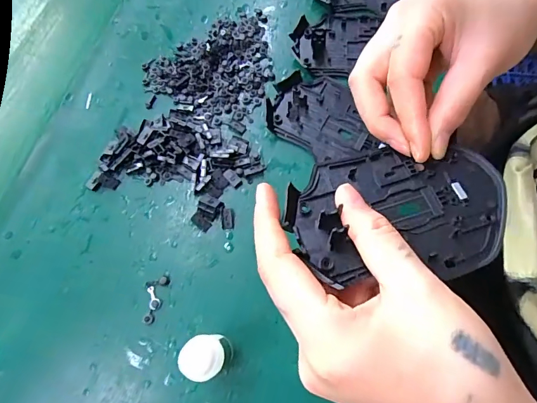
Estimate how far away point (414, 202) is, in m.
0.19
